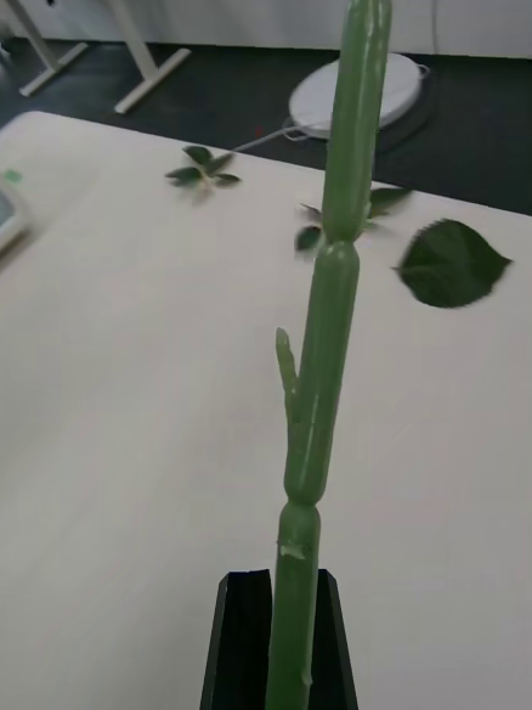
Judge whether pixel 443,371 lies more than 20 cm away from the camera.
yes
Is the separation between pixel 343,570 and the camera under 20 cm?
no
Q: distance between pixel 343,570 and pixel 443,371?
19.3 cm
